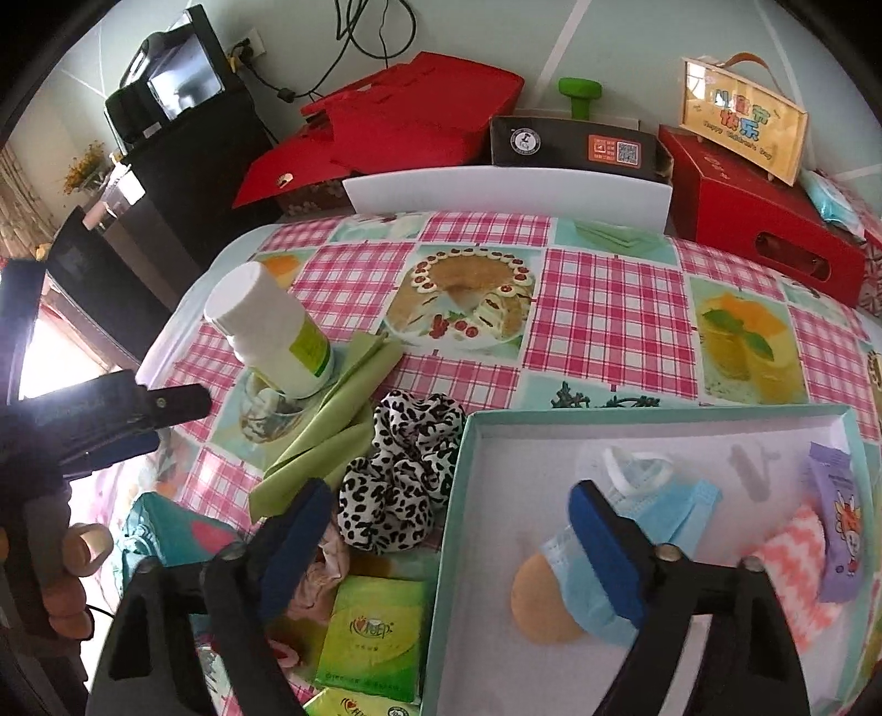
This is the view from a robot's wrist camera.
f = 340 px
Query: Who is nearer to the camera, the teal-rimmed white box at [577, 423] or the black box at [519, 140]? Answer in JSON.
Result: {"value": "teal-rimmed white box"}
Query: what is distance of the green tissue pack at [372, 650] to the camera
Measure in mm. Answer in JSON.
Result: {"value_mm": 114}
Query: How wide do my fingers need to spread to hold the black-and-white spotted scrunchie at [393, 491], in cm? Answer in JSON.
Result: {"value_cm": 4.9}
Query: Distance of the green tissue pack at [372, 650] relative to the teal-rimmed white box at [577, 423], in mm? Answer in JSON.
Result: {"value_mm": 152}
